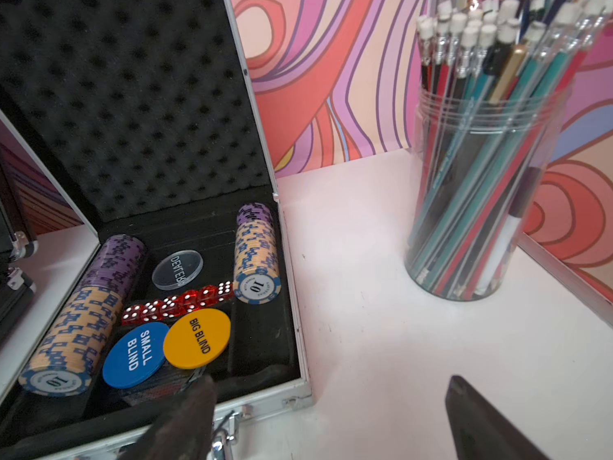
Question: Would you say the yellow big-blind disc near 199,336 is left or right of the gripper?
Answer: left

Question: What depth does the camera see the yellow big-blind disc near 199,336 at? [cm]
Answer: roughly 22.1 cm

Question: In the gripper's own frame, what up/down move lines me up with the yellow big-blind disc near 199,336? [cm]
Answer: 7.9 cm down

